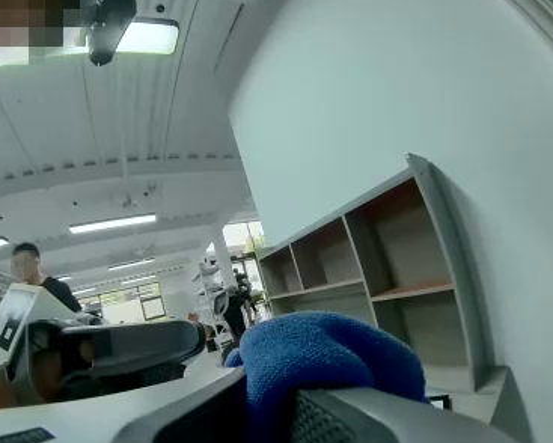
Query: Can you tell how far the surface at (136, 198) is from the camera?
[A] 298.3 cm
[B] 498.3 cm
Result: [A]
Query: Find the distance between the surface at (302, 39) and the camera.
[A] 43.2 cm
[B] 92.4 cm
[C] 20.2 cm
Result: [B]
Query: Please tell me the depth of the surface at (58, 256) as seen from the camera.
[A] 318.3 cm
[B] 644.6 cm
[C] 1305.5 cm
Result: [A]
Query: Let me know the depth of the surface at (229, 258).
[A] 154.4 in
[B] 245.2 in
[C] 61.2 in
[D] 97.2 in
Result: [A]
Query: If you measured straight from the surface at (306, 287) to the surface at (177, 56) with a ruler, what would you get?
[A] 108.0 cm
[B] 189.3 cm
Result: [B]
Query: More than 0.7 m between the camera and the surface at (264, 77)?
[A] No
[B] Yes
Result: [B]
